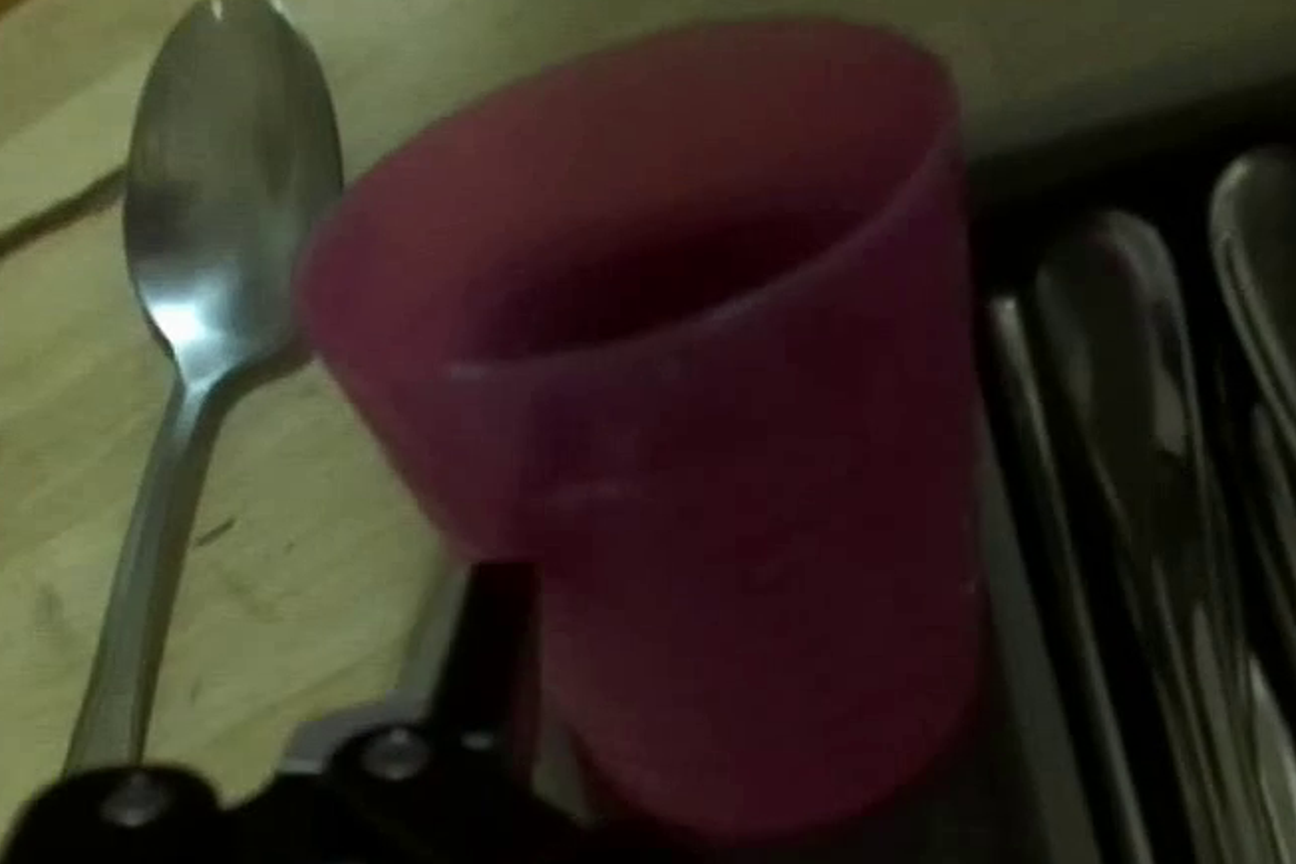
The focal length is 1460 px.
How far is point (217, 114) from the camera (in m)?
0.246
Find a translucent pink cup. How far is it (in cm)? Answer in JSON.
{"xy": [635, 279], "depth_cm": 19.2}
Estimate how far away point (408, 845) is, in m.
0.104
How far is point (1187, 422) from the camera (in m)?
0.207
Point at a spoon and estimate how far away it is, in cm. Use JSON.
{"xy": [237, 130], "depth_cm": 24.6}
